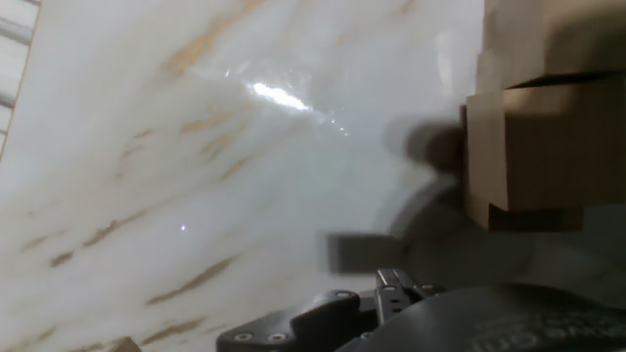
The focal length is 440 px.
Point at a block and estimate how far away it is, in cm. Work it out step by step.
Pixel: (546, 131)
Endpoints: (543, 87), (552, 208)
Span in the image = sqrt((552 - 543)^2 + (208 - 87)^2) = 121 px
Actual span ≈ 5.0 cm
Depth = focal length * actual span / span in the image = 440 * 5.0 / 121 = 18.2 cm
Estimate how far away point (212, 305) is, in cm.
30.7
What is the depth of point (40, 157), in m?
0.297
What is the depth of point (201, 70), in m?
0.282
